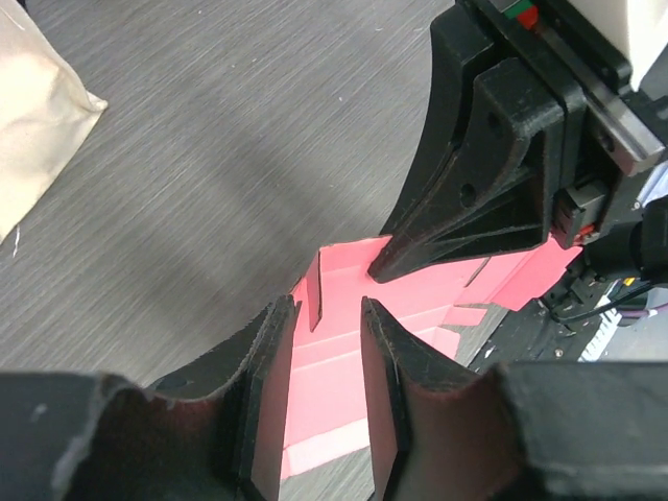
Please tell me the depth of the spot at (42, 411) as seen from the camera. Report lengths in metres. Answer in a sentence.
From where the picture was taken, the spot at (42, 411) is about 0.032 m away.
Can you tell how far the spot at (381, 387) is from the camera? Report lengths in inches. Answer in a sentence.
Relative to the camera, the spot at (381, 387) sits at a depth of 3.3 in.
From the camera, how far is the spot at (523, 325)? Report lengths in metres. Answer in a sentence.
The z-distance from the camera to the spot at (523, 325) is 0.451 m.
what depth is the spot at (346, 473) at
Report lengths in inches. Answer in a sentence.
The depth of the spot at (346, 473) is 14.9 in.
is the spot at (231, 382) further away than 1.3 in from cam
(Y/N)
Y
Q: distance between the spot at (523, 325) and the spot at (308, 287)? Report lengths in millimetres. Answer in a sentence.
Measured point to point, the spot at (523, 325) and the spot at (308, 287) are 347 mm apart.
